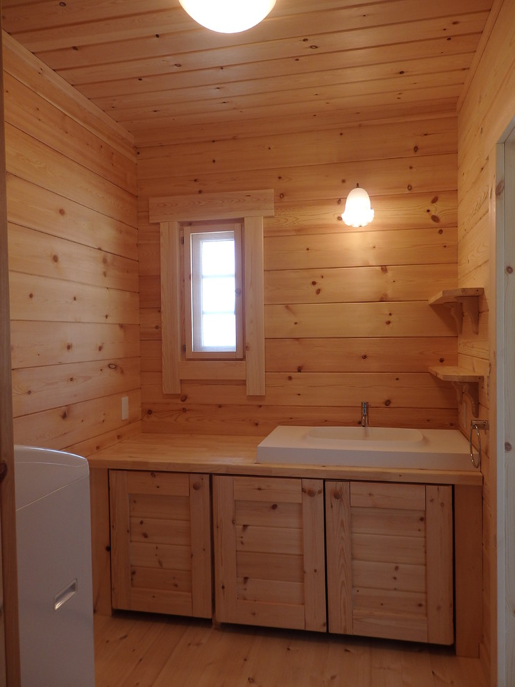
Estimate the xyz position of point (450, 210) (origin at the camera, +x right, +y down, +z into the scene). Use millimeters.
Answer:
(953, -658, 2578)

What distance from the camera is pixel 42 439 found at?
2059 millimetres

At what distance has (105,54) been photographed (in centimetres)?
204

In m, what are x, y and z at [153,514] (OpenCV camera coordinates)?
(-0.48, 0.78, 2.38)

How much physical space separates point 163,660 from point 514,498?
1495mm

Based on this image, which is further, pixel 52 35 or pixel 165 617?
pixel 165 617

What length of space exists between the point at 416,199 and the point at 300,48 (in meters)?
0.96

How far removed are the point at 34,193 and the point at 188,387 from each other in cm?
130

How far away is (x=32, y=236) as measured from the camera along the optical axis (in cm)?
202

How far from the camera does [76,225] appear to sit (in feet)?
7.63

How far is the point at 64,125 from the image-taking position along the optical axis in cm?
225

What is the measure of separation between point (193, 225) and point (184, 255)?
0.17 meters

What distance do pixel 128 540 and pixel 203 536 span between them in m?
0.37

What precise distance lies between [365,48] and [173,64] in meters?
0.77

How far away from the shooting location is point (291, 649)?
2.17m

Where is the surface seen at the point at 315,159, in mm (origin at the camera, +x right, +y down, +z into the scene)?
(302, -958, 2719)

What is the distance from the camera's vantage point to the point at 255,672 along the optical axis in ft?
6.63

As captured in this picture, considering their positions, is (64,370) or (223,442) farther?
(223,442)

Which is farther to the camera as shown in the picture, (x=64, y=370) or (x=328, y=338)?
(x=328, y=338)

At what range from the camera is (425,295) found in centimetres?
261

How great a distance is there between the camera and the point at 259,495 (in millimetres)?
2248
